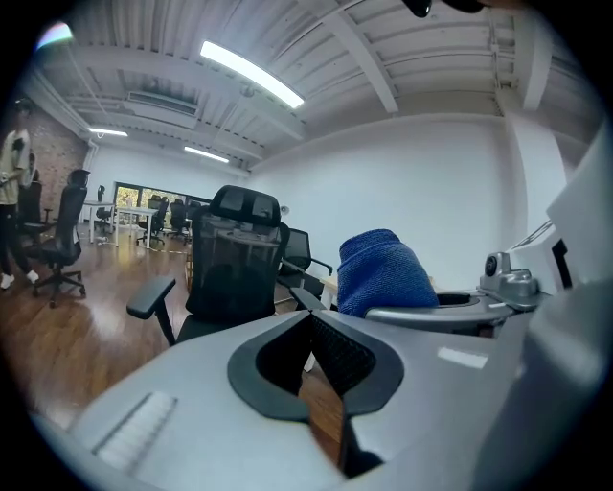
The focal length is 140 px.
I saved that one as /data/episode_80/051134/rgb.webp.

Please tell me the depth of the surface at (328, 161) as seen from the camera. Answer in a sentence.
The surface at (328, 161) sits about 2.2 m away.

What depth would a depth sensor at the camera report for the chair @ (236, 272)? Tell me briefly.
About 0.7 m from the camera.

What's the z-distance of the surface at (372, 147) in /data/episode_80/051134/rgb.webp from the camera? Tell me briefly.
Depth: 1.6 m.

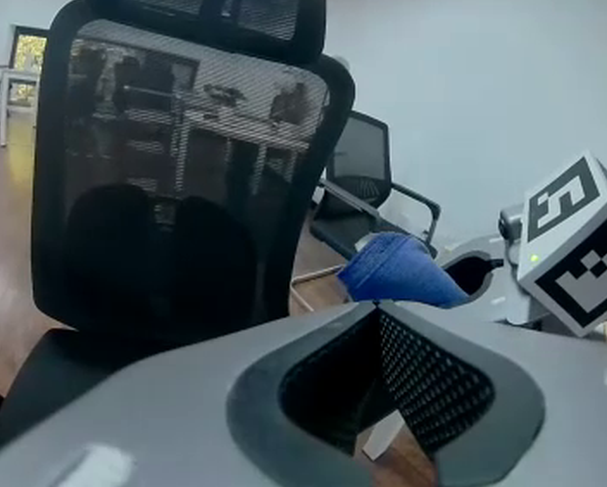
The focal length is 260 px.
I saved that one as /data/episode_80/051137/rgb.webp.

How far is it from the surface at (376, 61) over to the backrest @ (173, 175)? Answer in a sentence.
They're about 2.0 m apart.

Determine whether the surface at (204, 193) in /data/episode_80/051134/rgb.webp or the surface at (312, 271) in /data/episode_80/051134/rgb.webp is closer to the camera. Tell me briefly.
The surface at (312, 271) in /data/episode_80/051134/rgb.webp.

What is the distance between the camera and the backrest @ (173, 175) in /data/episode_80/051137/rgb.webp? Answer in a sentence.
It's 0.4 m away.

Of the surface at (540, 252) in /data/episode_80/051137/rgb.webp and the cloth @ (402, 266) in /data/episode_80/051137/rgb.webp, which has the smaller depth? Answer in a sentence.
The surface at (540, 252) in /data/episode_80/051137/rgb.webp is closer to the camera.

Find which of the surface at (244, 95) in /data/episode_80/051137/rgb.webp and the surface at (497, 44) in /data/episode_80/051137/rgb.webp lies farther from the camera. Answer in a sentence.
It would be the surface at (497, 44) in /data/episode_80/051137/rgb.webp.

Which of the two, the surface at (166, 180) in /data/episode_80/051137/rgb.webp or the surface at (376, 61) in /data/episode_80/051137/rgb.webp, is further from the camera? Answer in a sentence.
The surface at (376, 61) in /data/episode_80/051137/rgb.webp sits farther back.

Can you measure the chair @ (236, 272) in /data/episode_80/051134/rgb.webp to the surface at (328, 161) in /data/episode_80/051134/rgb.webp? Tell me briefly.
Around 2.2 m, point to point.

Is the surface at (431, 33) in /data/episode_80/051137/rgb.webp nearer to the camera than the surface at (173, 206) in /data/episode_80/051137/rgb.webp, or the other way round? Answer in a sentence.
The surface at (173, 206) in /data/episode_80/051137/rgb.webp is in front.

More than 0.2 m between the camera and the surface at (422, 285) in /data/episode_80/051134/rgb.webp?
No

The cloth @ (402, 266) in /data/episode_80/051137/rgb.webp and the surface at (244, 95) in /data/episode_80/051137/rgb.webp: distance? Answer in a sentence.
My estimate is 0.3 m.

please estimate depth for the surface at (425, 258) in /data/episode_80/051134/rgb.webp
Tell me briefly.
Approximately 1.2 m.

